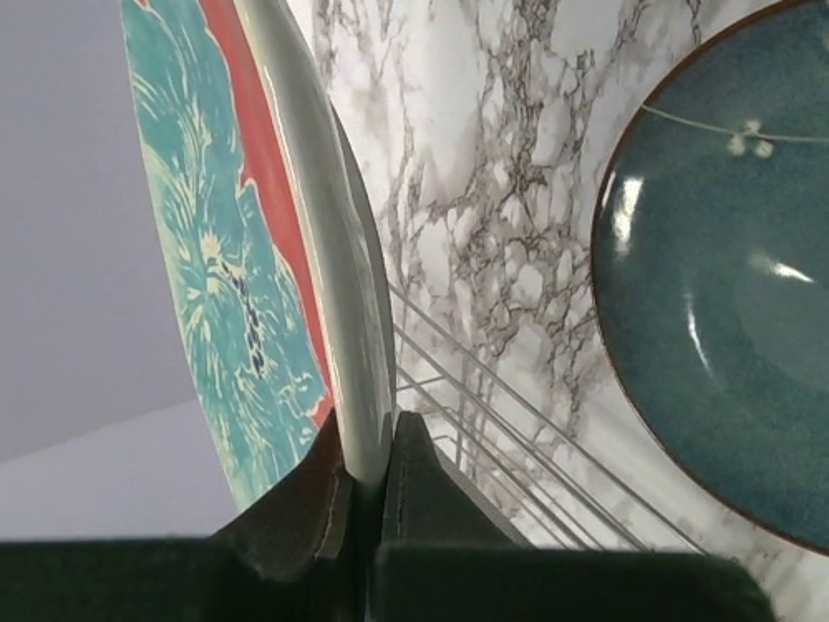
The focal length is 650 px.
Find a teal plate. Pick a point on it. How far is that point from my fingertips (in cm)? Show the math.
Where the fingertips would meet: pixel (380, 420), depth ~ 14.9 cm
Teal plate: pixel (763, 226), depth ~ 26.5 cm
Forward = object depth - fingertip depth = 26.5 - 14.9 = 11.6 cm
Right of the fingertips ~ 15.2 cm
Down from the fingertips ~ -6.5 cm
Straight-line distance = sqrt(forward**2 + right**2 + down**2) = sqrt(11.6**2 + 15.2**2 + (-6.5)**2) = 20.2 cm
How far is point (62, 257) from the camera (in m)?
0.611
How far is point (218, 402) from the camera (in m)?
0.268
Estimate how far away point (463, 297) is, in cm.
46.5
